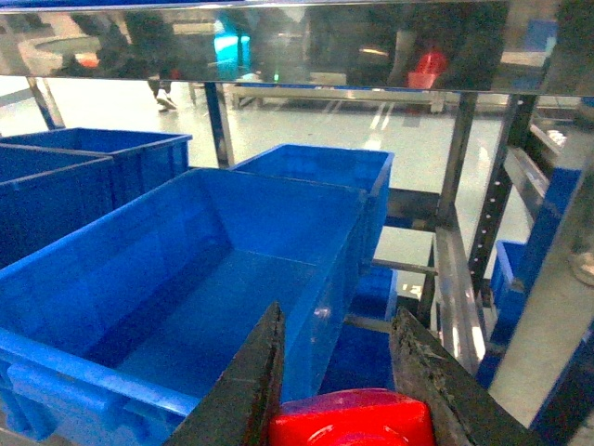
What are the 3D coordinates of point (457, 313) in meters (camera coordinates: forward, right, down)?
(0.614, 0.256, 0.136)

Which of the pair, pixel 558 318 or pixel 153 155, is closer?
pixel 558 318

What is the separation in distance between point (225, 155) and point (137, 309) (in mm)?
641

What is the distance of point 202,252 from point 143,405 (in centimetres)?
47.1

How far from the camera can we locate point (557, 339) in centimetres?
23.5

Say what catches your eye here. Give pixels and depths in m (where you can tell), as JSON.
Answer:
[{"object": "low steel crossbar", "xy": [405, 265]}, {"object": "large dark blue crate", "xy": [140, 269], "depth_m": 0.559}, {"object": "shelf", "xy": [455, 158], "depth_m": 0.894}, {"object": "red block", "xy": [353, 423], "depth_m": 0.070}]

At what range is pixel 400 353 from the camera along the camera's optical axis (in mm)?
87

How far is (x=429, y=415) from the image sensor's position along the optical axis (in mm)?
73

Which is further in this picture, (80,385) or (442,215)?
(442,215)

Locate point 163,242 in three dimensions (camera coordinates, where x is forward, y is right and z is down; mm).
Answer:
(603, -224, 18)

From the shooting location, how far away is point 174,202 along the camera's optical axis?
61.4 centimetres

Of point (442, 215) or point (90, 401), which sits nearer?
point (90, 401)

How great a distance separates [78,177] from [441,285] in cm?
76.2

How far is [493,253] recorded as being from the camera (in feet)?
3.285

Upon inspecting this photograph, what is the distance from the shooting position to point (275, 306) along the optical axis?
9.8 centimetres

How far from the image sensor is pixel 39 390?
28.7 cm

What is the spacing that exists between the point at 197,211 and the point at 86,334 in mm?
271

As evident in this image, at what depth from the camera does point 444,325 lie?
0.596 m
